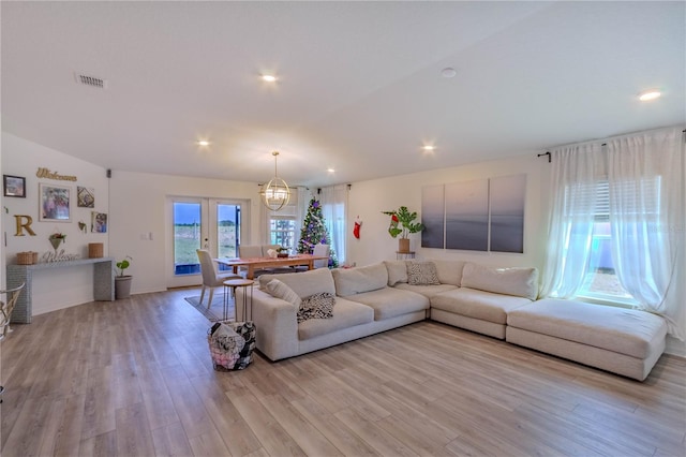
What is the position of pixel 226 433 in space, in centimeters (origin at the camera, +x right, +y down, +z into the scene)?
(-76, 134, 203)

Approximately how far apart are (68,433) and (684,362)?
545 cm

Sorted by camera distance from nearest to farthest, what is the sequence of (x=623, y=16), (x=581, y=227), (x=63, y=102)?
1. (x=623, y=16)
2. (x=63, y=102)
3. (x=581, y=227)

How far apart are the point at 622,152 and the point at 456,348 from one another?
3.05m

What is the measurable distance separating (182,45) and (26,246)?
447 cm

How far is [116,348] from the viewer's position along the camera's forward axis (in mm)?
3396

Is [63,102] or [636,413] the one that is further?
[63,102]

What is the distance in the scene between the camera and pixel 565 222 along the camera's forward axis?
164 inches

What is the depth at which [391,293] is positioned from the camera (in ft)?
14.4

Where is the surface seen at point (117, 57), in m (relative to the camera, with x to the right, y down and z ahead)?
(-1.64, -1.24, 2.26)

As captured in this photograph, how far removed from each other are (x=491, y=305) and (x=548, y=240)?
136 cm

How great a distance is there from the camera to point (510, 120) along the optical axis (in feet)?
11.1

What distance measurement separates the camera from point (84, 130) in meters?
3.89

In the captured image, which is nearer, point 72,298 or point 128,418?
point 128,418

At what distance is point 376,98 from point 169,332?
3.72 metres

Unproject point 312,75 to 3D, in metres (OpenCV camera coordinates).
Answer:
(-0.25, -1.23, 2.51)

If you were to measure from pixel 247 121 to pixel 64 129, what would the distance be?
2339 millimetres

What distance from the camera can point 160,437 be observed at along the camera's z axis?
1979 mm

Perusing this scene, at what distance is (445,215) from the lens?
222 inches

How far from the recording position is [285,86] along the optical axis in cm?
269

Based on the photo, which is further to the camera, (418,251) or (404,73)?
(418,251)

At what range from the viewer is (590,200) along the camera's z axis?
397 cm

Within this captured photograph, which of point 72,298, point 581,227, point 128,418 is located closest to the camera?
point 128,418
